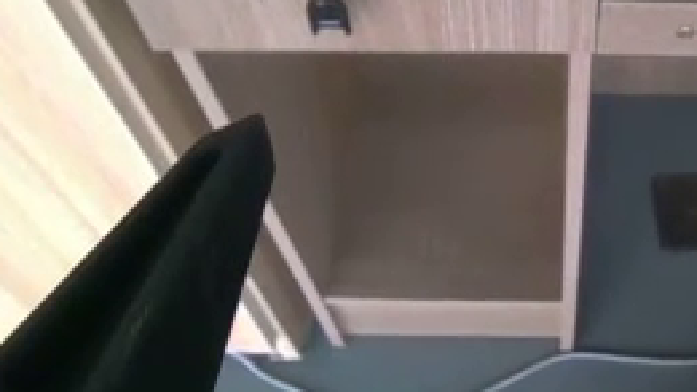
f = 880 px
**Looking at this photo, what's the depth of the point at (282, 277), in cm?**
95.0 centimeters

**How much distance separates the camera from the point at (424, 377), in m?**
1.045 meters

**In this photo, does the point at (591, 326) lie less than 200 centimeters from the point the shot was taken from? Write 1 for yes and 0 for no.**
1

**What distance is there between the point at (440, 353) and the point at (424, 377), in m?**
0.034 meters

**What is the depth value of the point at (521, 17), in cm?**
52.9 centimeters

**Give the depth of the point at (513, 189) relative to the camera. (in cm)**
100.6 centimeters

